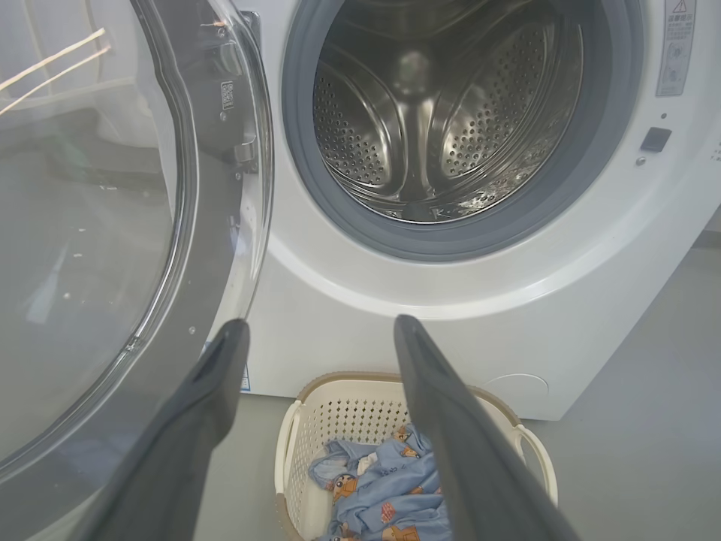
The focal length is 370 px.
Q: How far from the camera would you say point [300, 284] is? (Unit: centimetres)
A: It's 45 centimetres away.
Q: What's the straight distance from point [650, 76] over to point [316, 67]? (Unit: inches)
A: Roughly 11 inches.
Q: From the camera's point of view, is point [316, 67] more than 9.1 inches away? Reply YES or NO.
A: YES
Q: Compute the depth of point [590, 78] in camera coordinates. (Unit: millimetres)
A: Close to 343 millimetres.
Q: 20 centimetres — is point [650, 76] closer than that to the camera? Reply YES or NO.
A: NO
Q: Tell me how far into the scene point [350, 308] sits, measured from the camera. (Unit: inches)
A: 19 inches, roughly.
